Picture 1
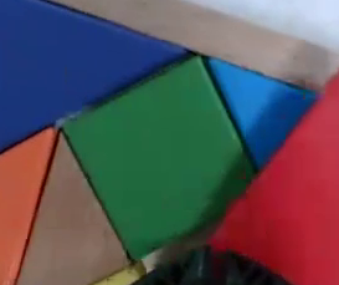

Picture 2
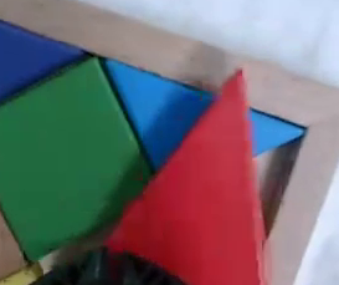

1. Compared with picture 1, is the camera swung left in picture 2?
No
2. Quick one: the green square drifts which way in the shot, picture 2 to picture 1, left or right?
Right
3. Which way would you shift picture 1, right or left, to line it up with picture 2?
Left
